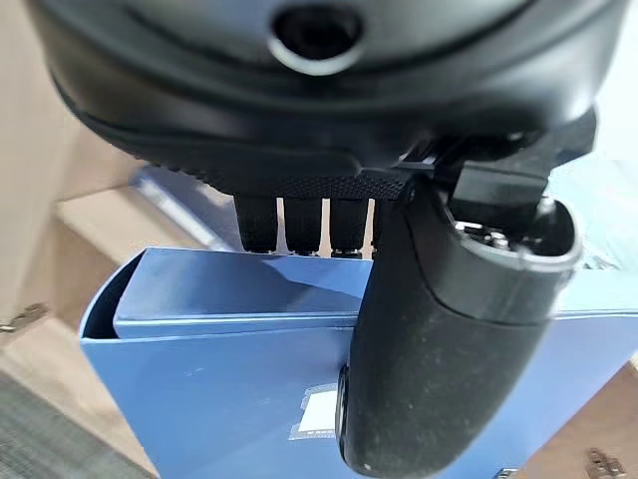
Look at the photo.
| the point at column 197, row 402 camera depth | 108 mm. |
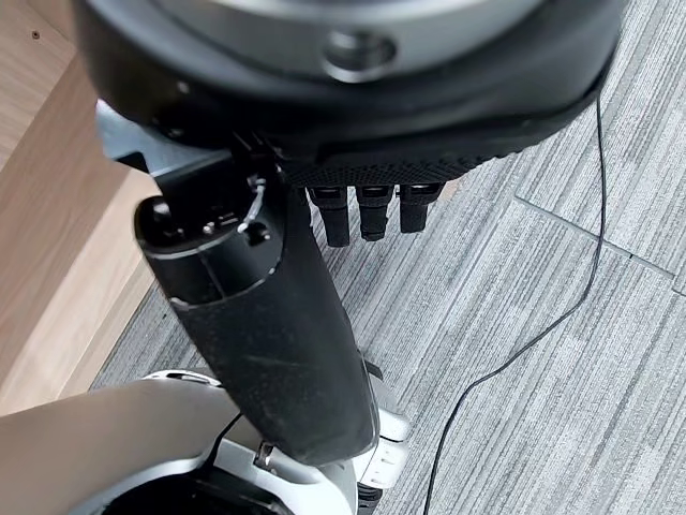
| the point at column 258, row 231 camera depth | 62 mm. |
